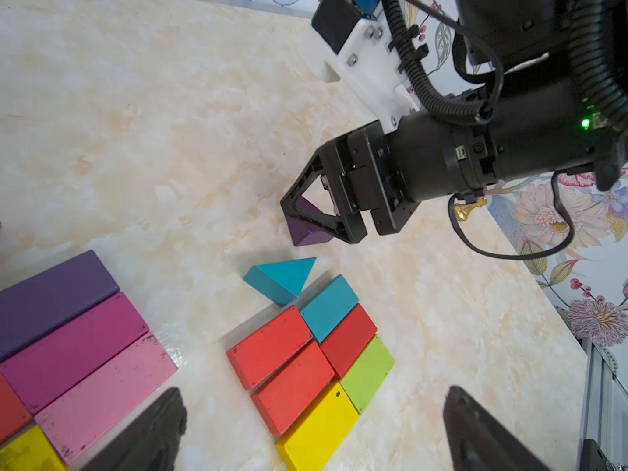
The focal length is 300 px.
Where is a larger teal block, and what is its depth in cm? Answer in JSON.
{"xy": [327, 309], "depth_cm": 25.5}
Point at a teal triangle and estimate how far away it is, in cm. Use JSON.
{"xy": [289, 273], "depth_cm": 23.2}
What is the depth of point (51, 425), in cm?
14.4
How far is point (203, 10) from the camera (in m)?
0.355
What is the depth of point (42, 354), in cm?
15.2
